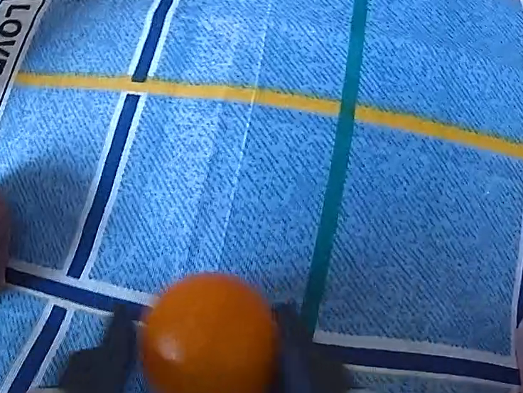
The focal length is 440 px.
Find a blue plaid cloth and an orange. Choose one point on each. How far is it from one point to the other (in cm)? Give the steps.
Blue plaid cloth: pixel (168, 134), depth: about 15.3 cm
Orange: pixel (207, 339), depth: about 9.8 cm
Offset in the image plane: about 5.7 cm
Depth offset = 15.3 - 9.8 = 5.5 cm
Straight-line distance = sqrt(offset in the image plane^2 + depth offset^2) = sqrt(5.7^2 + 5.5^2) = 7.9 cm
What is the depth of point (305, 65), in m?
0.15
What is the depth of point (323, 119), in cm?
14.3
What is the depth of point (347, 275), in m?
0.13
